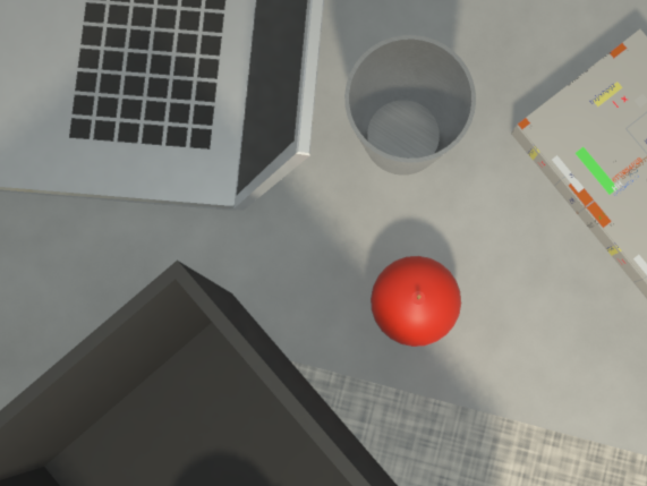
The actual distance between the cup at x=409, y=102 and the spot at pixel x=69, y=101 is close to 27cm.
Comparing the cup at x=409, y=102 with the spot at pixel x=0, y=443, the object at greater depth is the cup at x=409, y=102.
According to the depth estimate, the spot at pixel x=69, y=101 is 74cm from the camera.
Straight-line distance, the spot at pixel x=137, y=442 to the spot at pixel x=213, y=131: 25cm.
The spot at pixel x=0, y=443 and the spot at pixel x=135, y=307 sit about 12cm from each other.
